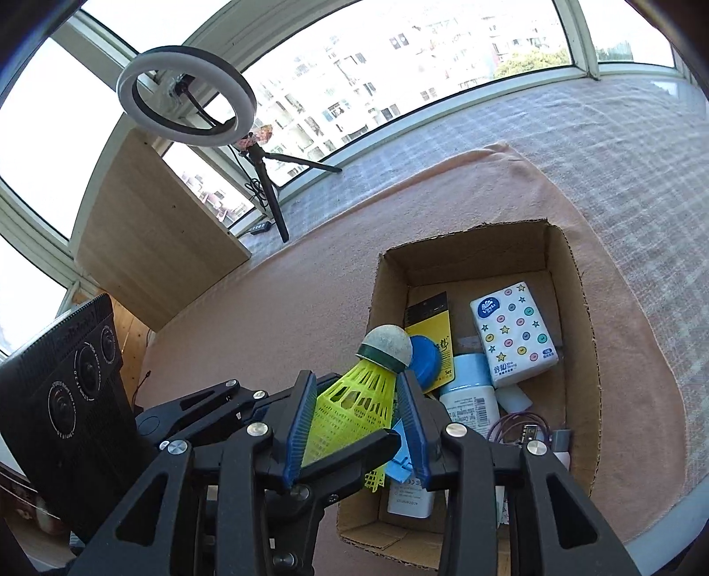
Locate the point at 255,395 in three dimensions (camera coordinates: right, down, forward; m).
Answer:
(-0.055, 0.048, 0.137)

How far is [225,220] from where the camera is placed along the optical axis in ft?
2.177

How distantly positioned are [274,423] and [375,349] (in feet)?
0.184

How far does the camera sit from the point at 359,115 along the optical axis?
482mm

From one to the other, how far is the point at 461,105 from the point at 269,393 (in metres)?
0.636

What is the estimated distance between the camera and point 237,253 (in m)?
0.554

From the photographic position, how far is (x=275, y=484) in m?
0.064

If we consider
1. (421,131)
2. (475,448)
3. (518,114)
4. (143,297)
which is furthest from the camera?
(143,297)

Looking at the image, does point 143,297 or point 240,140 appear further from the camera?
point 143,297

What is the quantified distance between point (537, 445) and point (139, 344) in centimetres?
110.4

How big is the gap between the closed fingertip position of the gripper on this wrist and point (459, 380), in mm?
105

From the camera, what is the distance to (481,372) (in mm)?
193

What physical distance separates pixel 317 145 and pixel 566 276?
561 millimetres

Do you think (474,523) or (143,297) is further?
(143,297)

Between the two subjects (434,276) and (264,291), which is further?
(264,291)

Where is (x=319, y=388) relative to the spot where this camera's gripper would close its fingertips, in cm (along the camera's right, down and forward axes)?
(-2.0, 0.6, 0.8)

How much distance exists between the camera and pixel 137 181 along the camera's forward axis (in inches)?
15.68

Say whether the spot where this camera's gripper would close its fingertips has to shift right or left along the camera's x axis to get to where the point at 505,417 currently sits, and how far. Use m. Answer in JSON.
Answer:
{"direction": "right", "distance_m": 0.109}

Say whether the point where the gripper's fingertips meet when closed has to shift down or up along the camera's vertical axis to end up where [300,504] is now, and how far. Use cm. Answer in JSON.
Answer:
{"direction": "down", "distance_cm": 3.1}

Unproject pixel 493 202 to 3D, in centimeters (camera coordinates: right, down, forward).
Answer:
(17.0, -13.0, 28.9)

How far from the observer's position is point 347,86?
1.393 feet

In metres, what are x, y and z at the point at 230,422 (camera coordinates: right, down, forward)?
(-0.064, 0.059, 0.121)

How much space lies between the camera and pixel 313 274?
40.8 cm

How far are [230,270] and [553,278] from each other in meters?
0.613

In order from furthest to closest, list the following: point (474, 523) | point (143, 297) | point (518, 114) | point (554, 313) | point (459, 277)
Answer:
point (143, 297) → point (518, 114) → point (459, 277) → point (554, 313) → point (474, 523)

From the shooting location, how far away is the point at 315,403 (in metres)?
0.116

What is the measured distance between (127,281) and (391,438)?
0.866 m
